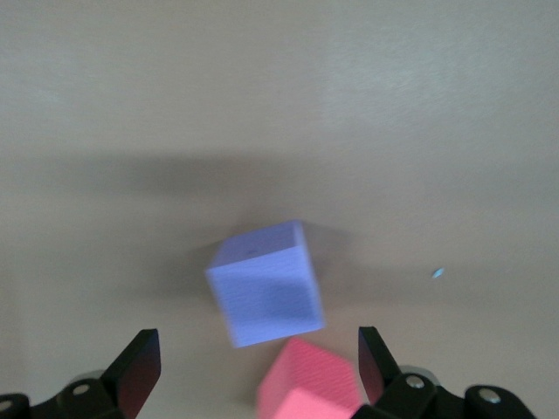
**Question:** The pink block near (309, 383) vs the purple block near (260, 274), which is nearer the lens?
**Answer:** the purple block

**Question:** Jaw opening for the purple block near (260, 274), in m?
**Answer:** 0.064 meters

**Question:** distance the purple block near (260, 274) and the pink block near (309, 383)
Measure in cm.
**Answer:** 10.3 centimeters

